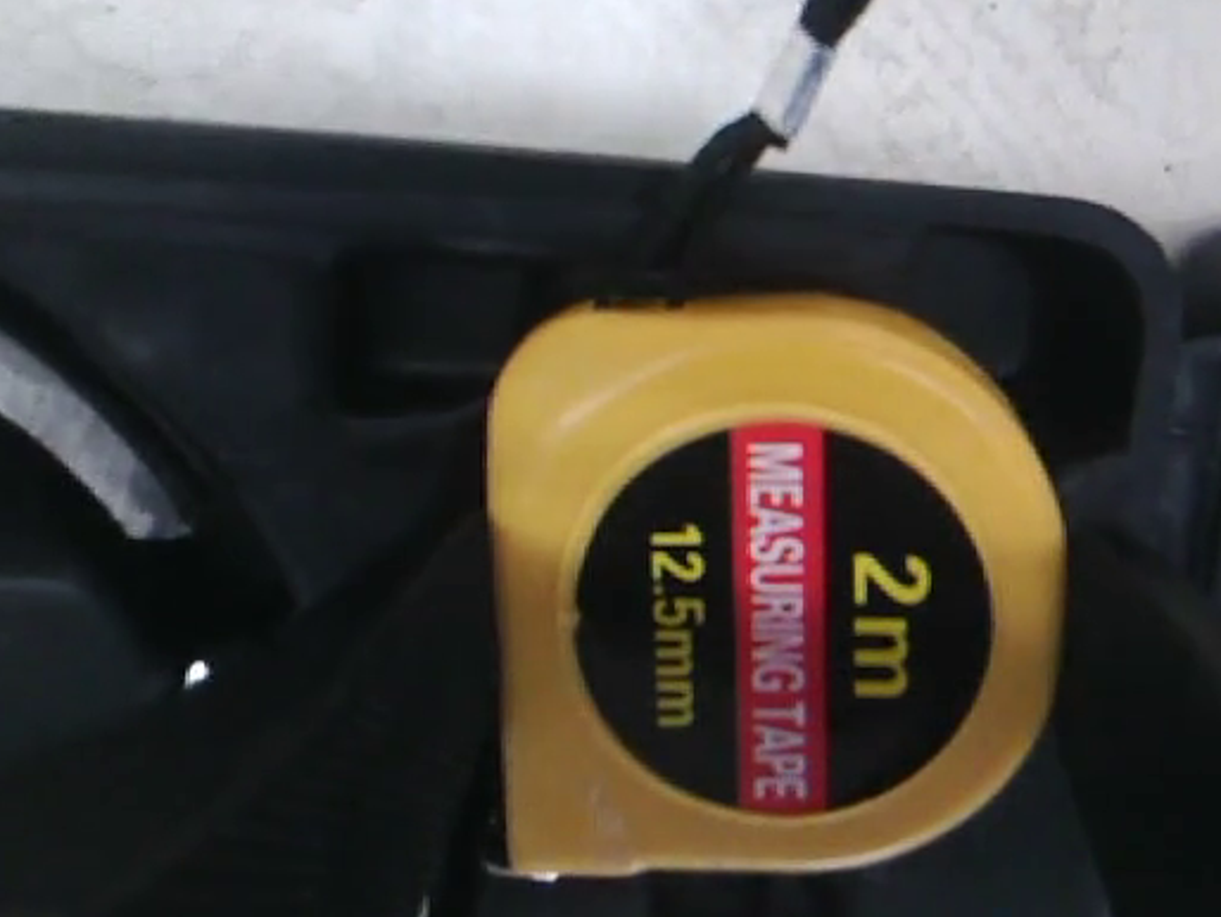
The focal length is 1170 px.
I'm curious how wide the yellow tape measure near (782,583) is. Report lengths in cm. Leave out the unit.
5.5
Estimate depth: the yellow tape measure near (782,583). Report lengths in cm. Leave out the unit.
11.4
